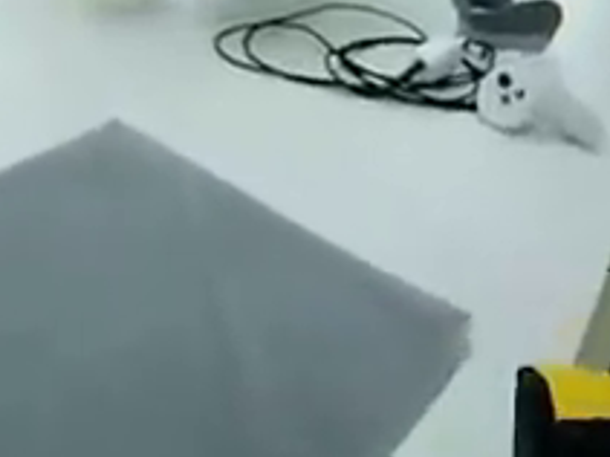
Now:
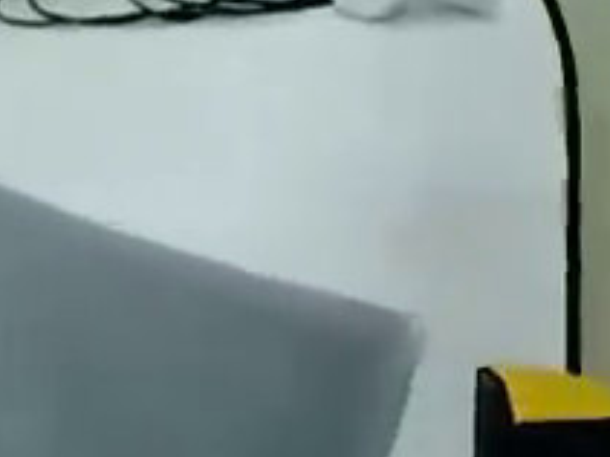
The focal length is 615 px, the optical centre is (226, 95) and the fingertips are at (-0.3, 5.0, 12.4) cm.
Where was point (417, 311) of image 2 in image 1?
[473, 313]
